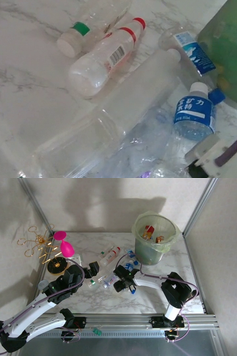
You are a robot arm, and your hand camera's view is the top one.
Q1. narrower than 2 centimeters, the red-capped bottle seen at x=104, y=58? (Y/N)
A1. N

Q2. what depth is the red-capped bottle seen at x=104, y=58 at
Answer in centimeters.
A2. Depth: 38.9 centimeters.

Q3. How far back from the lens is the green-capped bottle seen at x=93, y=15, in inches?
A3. Roughly 17.2 inches from the viewpoint.

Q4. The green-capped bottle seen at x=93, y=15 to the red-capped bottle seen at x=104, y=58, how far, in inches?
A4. My estimate is 3.5 inches.

